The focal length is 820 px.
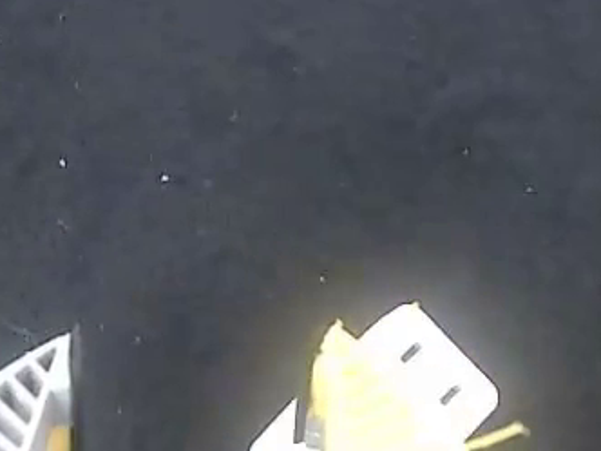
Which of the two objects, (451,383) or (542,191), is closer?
(451,383)

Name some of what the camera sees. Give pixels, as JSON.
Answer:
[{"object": "white socket block", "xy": [426, 374]}]

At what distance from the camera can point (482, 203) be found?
0.237 metres

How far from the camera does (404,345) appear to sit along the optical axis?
0.610 ft

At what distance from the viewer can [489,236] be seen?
0.763 feet

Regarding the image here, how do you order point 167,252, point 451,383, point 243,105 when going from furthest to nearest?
point 243,105
point 167,252
point 451,383

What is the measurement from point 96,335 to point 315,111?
0.301ft

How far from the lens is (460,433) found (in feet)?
0.603

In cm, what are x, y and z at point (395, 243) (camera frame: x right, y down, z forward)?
(2.5, 0.5, 22.5)

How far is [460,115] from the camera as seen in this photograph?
250 mm

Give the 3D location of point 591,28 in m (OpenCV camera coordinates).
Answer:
(0.089, -0.061, 0.276)

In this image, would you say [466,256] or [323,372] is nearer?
[323,372]

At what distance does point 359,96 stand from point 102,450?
0.408ft

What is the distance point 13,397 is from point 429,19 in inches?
7.75

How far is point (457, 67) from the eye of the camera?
0.258 m

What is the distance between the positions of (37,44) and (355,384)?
164 mm

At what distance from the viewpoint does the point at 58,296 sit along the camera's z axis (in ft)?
0.646

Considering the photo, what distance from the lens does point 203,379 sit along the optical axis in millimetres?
196
